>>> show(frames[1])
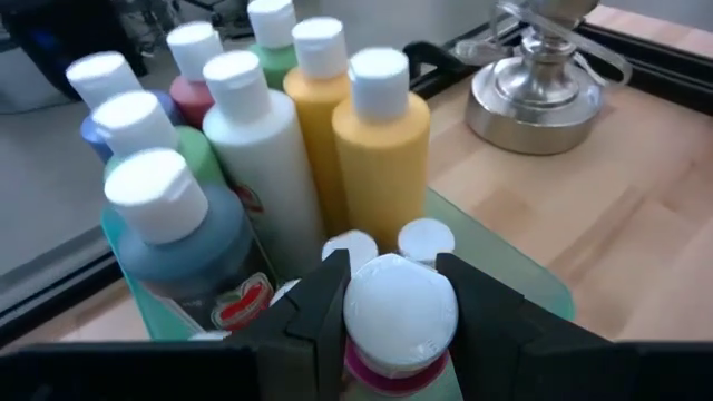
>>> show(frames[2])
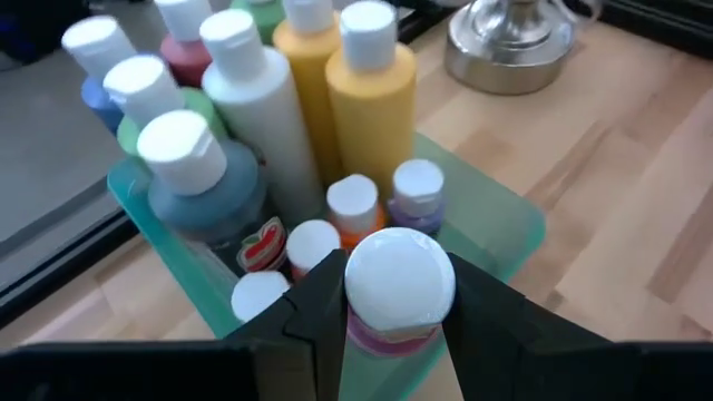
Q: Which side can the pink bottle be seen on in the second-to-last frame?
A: left
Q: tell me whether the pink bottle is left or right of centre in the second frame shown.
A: left
